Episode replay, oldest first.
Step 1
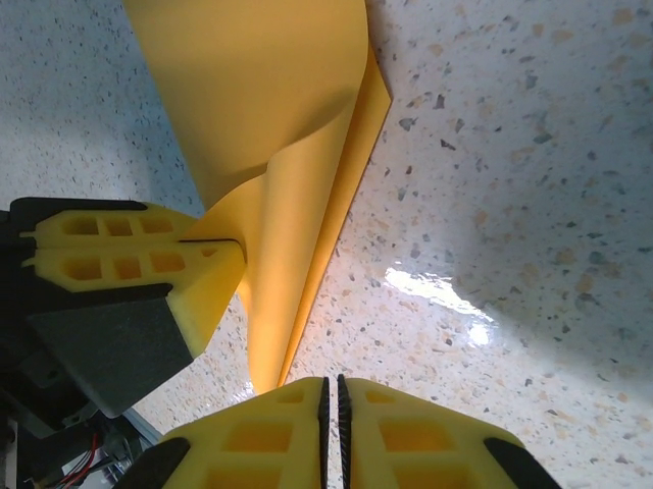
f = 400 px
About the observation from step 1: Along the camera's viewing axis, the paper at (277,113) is 12.7 cm out.
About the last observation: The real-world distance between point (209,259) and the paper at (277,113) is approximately 5.3 cm.
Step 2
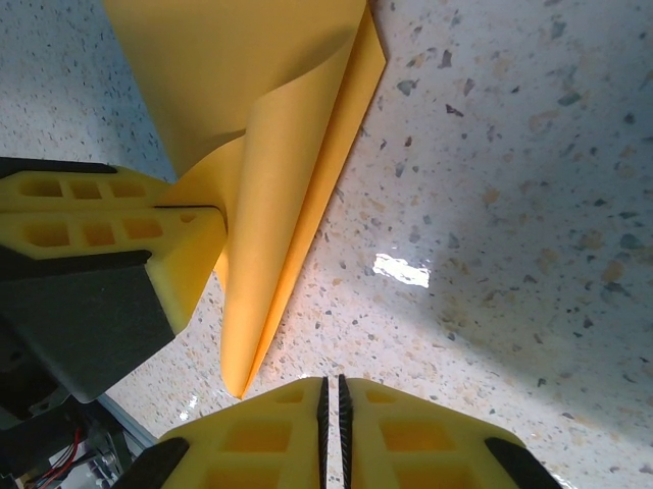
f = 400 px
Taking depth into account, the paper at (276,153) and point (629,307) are 7.9 cm apart.
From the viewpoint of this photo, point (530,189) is 7.9 cm away.
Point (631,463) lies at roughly 8.4 cm from the camera.
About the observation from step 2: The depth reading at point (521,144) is 7.7 cm.
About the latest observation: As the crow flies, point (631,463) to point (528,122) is 7.5 cm.
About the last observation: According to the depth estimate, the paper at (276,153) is 9.4 cm from the camera.
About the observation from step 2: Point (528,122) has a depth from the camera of 7.5 cm.
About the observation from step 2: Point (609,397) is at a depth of 8.2 cm.
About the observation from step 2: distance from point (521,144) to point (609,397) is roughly 5.6 cm
